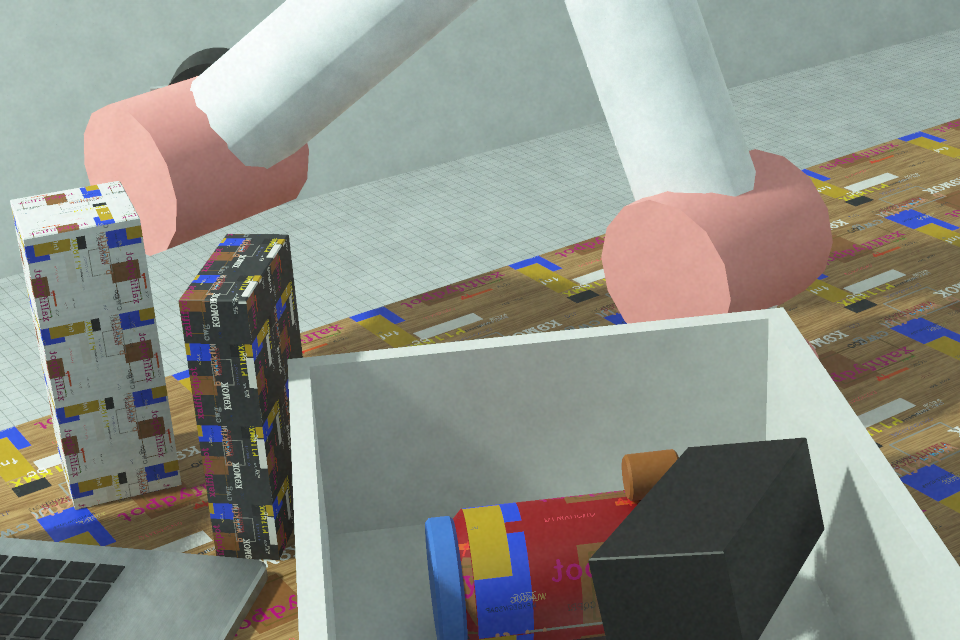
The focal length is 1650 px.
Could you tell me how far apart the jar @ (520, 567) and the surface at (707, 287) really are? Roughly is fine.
26 cm
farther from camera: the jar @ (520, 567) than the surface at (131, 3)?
no
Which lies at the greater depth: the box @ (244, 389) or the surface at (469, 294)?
the surface at (469, 294)
